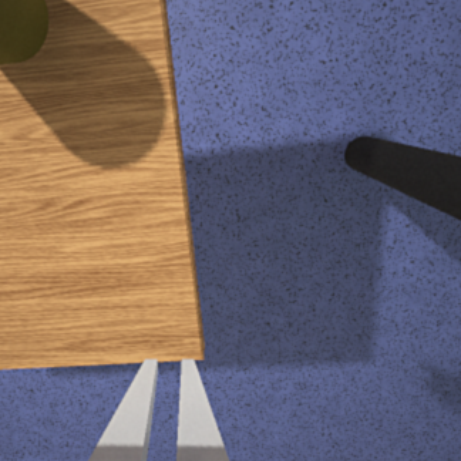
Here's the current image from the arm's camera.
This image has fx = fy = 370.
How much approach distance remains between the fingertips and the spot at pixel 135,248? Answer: 17.4 cm.
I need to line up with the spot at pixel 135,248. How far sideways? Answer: Left 4.0 cm.
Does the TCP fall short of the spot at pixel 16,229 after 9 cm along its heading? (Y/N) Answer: Y.
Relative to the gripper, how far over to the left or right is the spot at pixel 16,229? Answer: Left 14.5 cm.
